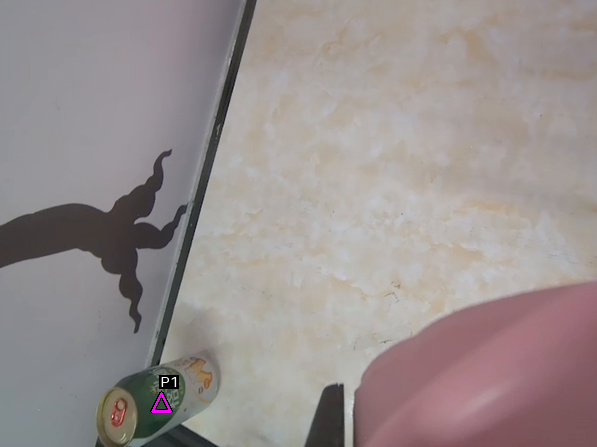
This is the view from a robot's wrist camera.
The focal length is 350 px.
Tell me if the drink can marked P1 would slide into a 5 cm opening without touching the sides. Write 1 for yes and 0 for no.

0

